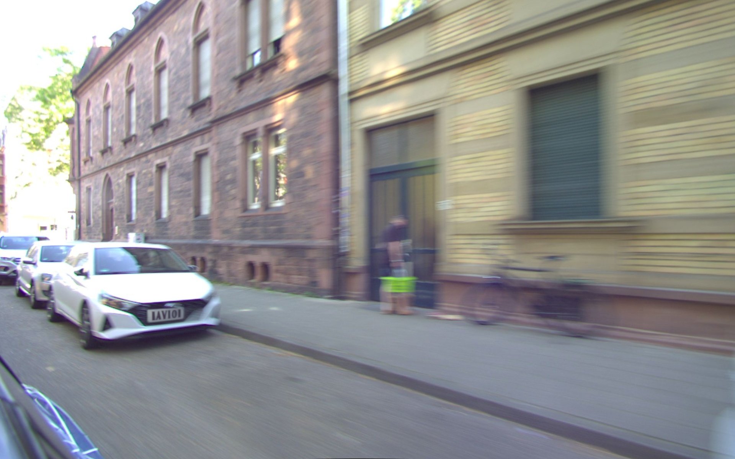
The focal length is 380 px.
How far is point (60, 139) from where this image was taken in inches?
1229

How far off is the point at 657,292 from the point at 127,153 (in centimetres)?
1882

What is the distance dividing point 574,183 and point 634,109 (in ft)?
3.58

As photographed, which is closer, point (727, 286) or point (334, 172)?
point (727, 286)

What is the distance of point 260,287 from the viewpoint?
9442 millimetres

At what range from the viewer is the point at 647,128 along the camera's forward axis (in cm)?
463

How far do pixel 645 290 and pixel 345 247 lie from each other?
496 centimetres

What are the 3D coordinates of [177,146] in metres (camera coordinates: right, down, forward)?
(-6.45, -2.77, 13.33)

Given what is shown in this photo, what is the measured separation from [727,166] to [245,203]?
9.36m

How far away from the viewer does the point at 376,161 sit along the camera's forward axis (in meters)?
8.23

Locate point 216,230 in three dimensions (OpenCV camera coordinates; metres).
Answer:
(-4.21, 0.06, 11.09)

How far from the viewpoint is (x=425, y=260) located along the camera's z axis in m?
6.93

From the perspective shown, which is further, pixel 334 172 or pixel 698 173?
pixel 334 172

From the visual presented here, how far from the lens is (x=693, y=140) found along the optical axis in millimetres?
4350

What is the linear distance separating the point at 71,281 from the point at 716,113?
874 centimetres

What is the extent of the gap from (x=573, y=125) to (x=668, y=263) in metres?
2.06

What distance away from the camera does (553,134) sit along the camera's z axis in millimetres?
5481

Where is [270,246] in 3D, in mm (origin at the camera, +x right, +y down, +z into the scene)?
(-2209, 417, 9209)

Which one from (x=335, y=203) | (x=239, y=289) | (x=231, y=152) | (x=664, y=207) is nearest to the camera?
(x=664, y=207)

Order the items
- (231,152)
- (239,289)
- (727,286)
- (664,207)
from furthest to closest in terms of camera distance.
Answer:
(231,152), (239,289), (664,207), (727,286)

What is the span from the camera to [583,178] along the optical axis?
17.1ft

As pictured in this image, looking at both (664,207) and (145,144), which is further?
(145,144)

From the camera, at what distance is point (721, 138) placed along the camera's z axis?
417 cm
